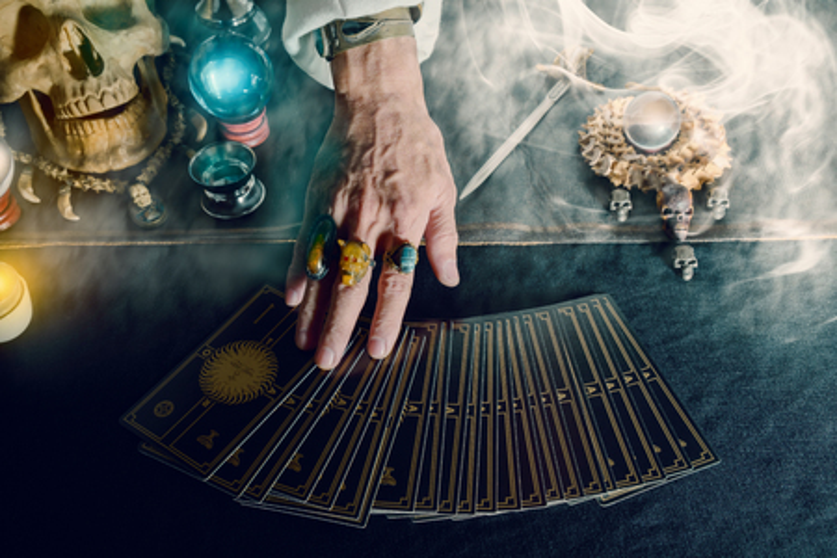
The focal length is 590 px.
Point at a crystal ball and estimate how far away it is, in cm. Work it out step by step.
Position in the image: (231, 77)
Edge pixels: (211, 38), (252, 118)
Size in the image = √((252 - 211)² + (118 - 38)²) = 90 px
True size ≈ 6.0 cm
Depth = focal length × true size / size in the image = 590 × 6.0 / 90 = 39.3 cm
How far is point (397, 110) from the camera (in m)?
0.41
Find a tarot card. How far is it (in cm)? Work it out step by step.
Position in the image: (664, 406)
Edge pixels: (607, 296), (687, 473)
Size in the image = √((687 - 607)² + (473 - 296)²) = 194 px
True size ≈ 11.1 cm
Depth = focal length × true size / size in the image = 590 × 11.1 / 194 = 33.8 cm
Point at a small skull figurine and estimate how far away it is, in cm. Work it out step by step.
Position in the image: (676, 209)
Edge pixels: (672, 183), (679, 240)
Size in the image = √((679 - 672)² + (240 - 183)²) = 57 px
True size ≈ 3.8 cm
Depth = focal length × true size / size in the image = 590 × 3.8 / 57 = 39.3 cm
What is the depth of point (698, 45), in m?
0.48
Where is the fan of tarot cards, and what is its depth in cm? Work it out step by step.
Position in the image: (425, 415)
Edge pixels: (123, 421), (687, 415)
Size in the image = √((687 - 123)² + (421 - 415)²) = 564 px
True size ≈ 32.3 cm
Depth = focal length × true size / size in the image = 590 × 32.3 / 564 = 33.8 cm
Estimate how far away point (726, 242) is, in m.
0.40
